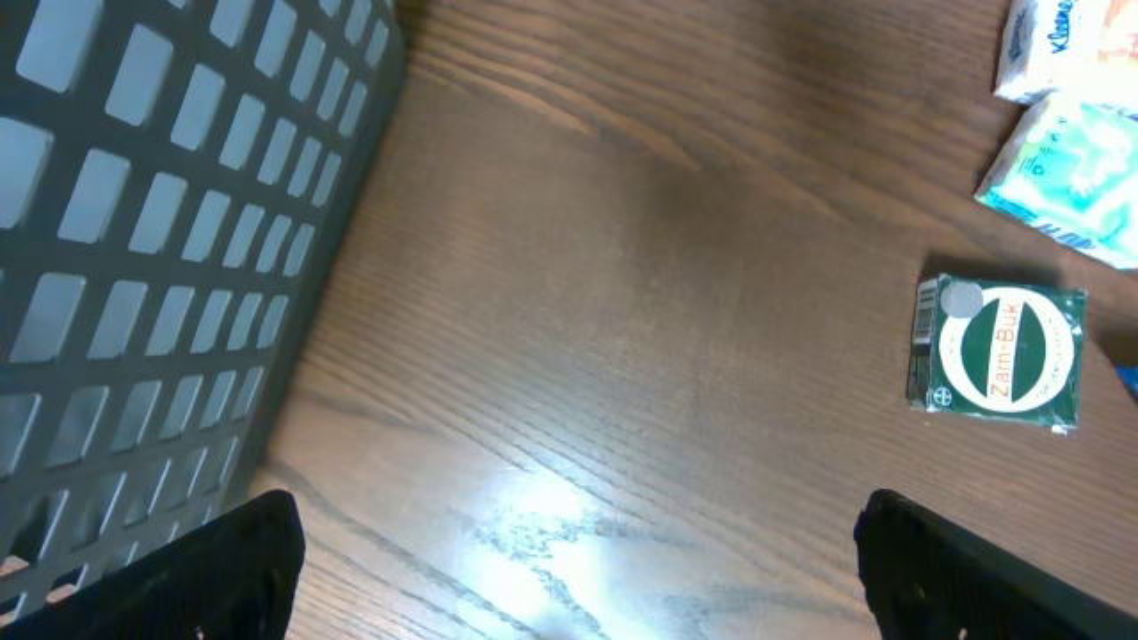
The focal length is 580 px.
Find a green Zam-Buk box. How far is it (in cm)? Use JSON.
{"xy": [998, 331], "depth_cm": 25.6}
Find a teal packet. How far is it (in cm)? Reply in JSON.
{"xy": [1060, 184], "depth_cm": 25.3}
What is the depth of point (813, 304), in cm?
29.1
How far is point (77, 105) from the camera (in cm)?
14.4
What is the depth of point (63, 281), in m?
0.156
